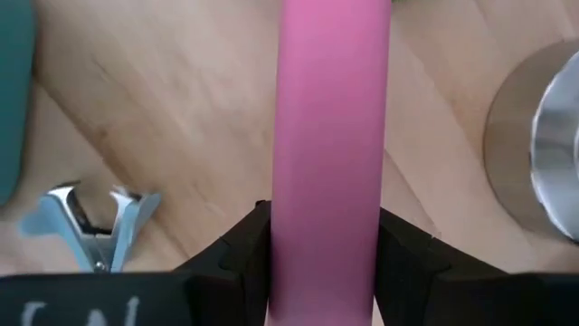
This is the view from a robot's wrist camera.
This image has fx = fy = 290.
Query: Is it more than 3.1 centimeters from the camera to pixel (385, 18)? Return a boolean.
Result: True
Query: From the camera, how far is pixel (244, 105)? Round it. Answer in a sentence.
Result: It's about 17 centimeters away.
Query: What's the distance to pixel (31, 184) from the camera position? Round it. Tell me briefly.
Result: 16 centimeters or so.
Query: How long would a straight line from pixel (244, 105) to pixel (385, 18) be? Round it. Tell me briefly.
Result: Just about 11 centimeters.
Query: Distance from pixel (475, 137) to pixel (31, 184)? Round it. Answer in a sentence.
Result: It comes to 26 centimeters.
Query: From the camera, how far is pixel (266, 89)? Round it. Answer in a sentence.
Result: The depth is 17 centimeters.
